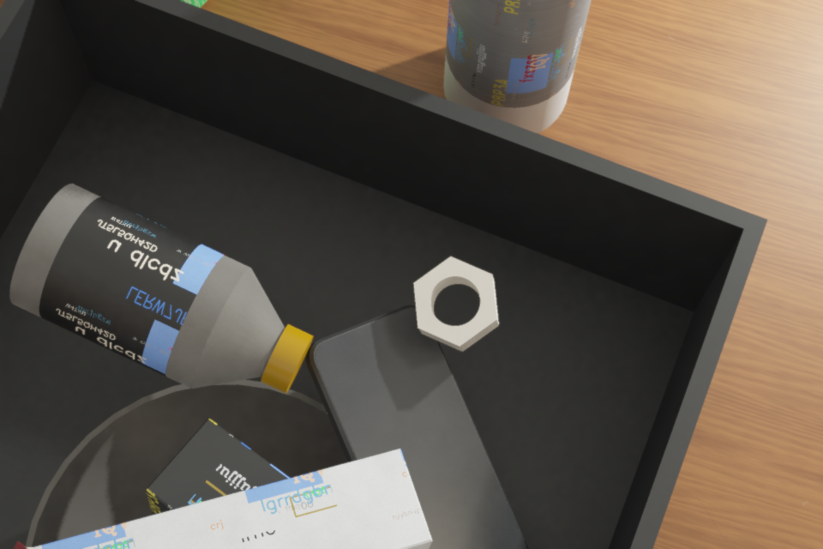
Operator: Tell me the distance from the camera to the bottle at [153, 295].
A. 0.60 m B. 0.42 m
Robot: A.
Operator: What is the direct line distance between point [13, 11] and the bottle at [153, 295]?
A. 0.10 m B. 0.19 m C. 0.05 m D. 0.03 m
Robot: B.
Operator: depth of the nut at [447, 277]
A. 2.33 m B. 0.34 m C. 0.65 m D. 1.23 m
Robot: C.
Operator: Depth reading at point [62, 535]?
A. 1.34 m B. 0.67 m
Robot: B.
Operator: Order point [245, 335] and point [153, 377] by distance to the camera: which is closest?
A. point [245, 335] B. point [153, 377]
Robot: A.
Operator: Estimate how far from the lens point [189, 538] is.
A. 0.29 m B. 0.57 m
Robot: B.
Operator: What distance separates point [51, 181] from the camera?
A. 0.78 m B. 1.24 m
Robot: A.
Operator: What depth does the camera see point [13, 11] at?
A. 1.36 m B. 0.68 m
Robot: B.
